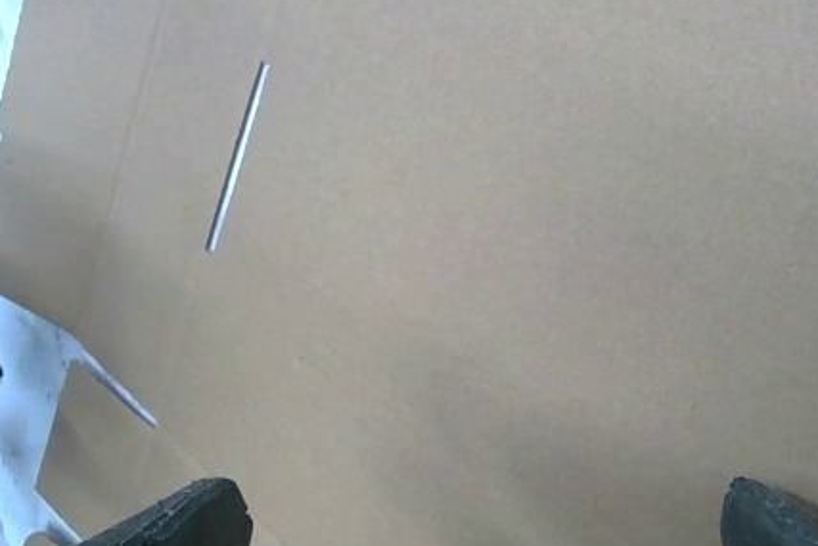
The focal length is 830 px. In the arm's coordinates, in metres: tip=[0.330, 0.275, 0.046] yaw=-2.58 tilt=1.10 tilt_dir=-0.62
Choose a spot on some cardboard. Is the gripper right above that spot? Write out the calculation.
Cardboard: at (813, 209)
Spot straight below the gripper: (584, 493)
Error right in the picture ≈ 0.051 m
Error up in the picture ≈ 0.051 m
Picture right, in the arm's axes = (cos(yaw), sin(yaw)) = (cos(-2.58), sin(-2.58)) = (-0.846, -0.533)
Picture up, in the arm's axes = (-sin(yaw), cos(yaw)) = (0.533, -0.846)
Move = error right × picture right + error up × picture up = 0.051 × (-0.846, -0.533) + 0.051 × (0.533, -0.846) = (-0.016, -0.070) m
New position = tip + move = (0.330, 0.275) + (-0.016, -0.070) = (0.314, 0.205) m
Length of the move = √((-0.016)² + (-0.070)²) = 0.072 m
Lined up (within 0.02 m)? 0.072 ≥ 0.02, so no
